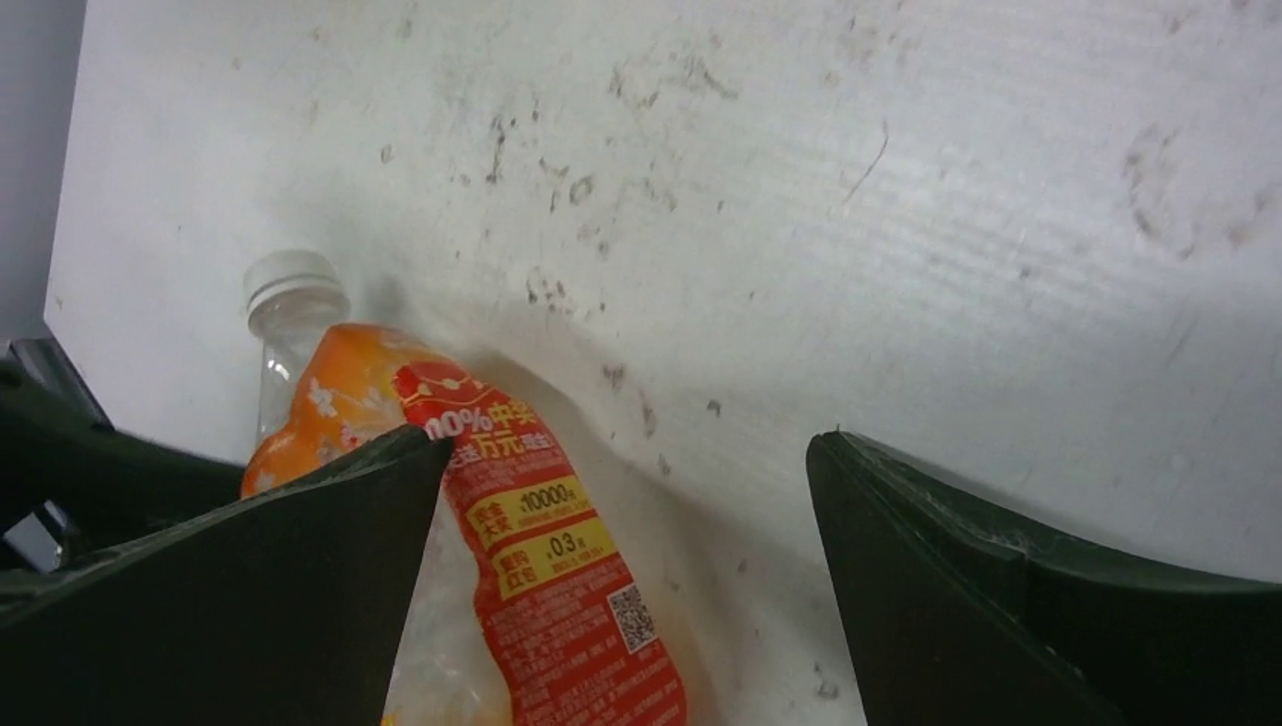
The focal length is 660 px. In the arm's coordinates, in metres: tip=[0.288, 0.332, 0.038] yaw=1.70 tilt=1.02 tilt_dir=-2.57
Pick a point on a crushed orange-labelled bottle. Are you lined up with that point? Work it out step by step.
Crushed orange-labelled bottle: at (563, 616)
Going straight down, the gripper lands at: (690, 431)
Gap right in the picture ≈ -0.007 m
Gap up in the picture ≈ -0.037 m
Picture right, in the arm's axes = (cos(yaw), sin(yaw)) = (cos(1.70), sin(1.70)) = (-0.129, 0.992)
Picture up, in the arm's axes = (-sin(yaw), cos(yaw)) = (-0.992, -0.129)
Move = gap right × picture right + gap up × picture up = -0.007 × (-0.129, 0.992) + (-0.037) × (-0.992, -0.129) = (0.038, -0.002) m
New position = tip + move = (0.288, 0.332) + (0.038, -0.002) = (0.326, 0.330) m
Length of the move = √(0.038² + (-0.002)²) = 0.038 m
Lined up (within 0.02 m)? 0.038 ≥ 0.02, so no
